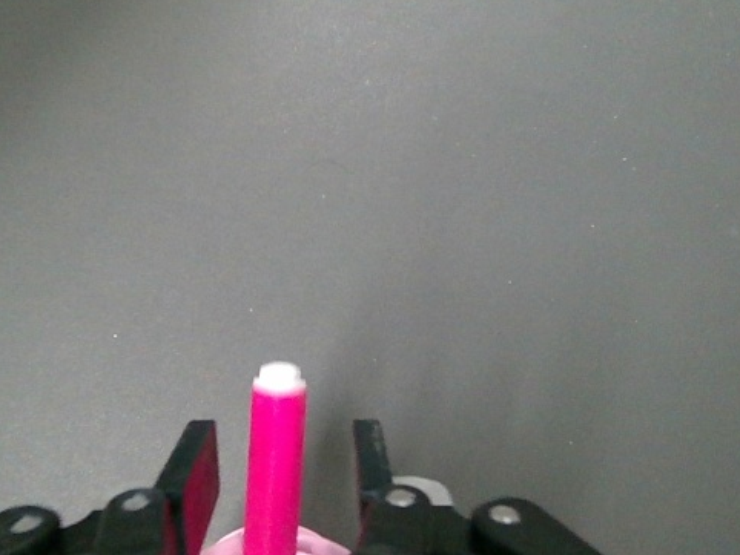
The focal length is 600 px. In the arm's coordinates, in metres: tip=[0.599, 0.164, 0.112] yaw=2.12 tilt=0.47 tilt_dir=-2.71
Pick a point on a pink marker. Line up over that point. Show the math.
Pink marker: at (275, 479)
Where the gripper would land: (285, 479)
Gap right in the image ~ -0.003 m
Gap up in the image ~ -0.001 m
Image right, in the arm's axes = (cos(yaw), sin(yaw)) = (cos(2.12), sin(2.12)) = (-0.522, 0.853)
Image up, in the arm's axes = (-sin(yaw), cos(yaw)) = (-0.853, -0.522)
Move = gap right * image right + gap up * image up = -0.003 * (-0.522, 0.853) + (-0.001) * (-0.853, -0.522) = (0.002, -0.002) m
New position = tip + move = (0.599, 0.164) + (0.002, -0.002) = (0.601, 0.162) m
Length of the move = sqrt(0.002**2 + (-0.002)**2) = 0.003 m
Lined up before the move (within 0.02 m)? 0.003 < 0.02, so yes
